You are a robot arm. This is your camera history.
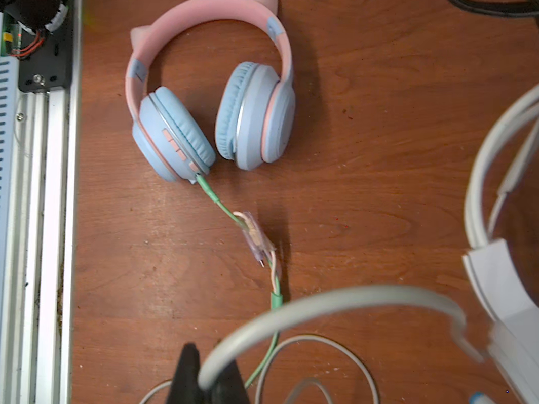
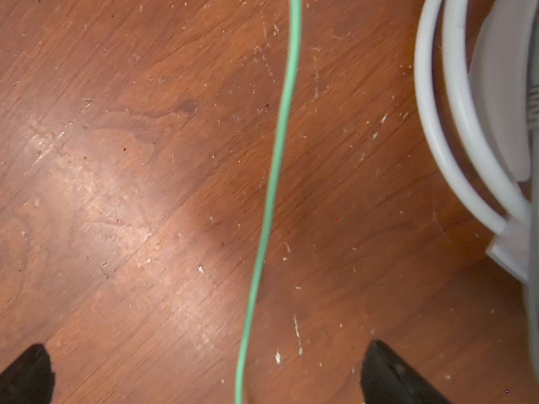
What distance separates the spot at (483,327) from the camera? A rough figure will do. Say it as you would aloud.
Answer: one hundred eighty-eight millimetres
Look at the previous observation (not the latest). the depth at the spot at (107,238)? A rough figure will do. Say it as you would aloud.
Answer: three hundred fifty-seven millimetres
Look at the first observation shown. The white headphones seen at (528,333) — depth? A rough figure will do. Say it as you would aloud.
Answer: two hundred eight millimetres
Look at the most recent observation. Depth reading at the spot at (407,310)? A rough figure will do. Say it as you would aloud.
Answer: one hundred eighty-five millimetres
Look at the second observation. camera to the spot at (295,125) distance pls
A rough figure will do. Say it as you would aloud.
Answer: one hundred sixty-seven millimetres
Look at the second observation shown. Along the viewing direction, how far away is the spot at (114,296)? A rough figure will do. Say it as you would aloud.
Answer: one hundred seventy-seven millimetres
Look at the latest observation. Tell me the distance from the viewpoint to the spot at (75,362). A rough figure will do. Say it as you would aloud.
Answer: one hundred eighty-two millimetres
